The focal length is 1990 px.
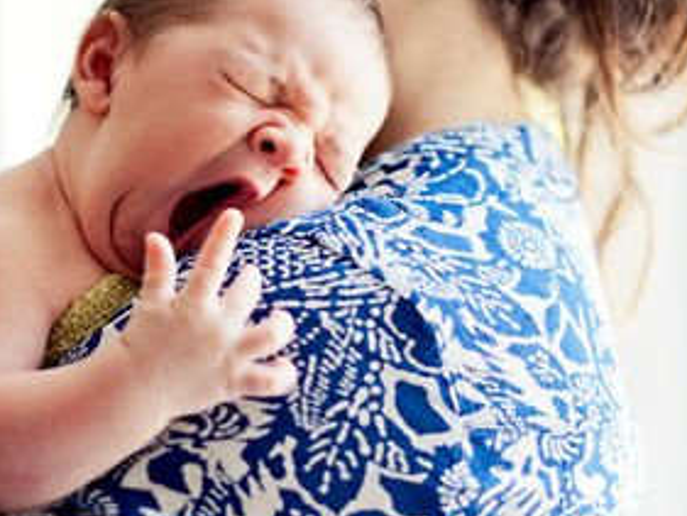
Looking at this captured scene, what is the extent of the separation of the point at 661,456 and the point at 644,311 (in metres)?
0.20

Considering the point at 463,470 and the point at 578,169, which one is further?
the point at 578,169

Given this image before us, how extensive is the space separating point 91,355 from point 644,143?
0.67m

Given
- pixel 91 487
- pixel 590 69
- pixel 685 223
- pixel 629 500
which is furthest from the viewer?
pixel 685 223

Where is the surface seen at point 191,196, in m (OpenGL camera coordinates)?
(-0.09, 0.04, -1.14)

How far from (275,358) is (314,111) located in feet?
0.61

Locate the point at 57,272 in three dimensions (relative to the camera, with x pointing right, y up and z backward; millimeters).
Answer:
(-159, -8, -1103)

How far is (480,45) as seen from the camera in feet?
4.60

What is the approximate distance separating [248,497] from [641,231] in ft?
5.52

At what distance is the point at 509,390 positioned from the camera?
1.09 meters

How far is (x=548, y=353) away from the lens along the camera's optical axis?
3.72 ft

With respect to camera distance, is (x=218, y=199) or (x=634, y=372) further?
(x=634, y=372)

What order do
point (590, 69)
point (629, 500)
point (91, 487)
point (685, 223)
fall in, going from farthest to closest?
point (685, 223)
point (590, 69)
point (629, 500)
point (91, 487)

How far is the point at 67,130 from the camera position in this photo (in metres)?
1.19

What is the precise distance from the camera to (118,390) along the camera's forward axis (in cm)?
99

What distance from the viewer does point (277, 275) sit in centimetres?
105

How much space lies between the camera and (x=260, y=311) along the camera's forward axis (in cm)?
104

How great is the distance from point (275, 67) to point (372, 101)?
0.09 metres

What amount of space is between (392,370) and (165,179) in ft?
0.59

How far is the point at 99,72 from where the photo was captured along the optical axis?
118 cm

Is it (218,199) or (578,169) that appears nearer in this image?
(218,199)

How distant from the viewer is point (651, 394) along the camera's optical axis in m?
2.68

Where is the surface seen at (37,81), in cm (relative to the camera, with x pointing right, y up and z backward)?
(-55, 32, -354)
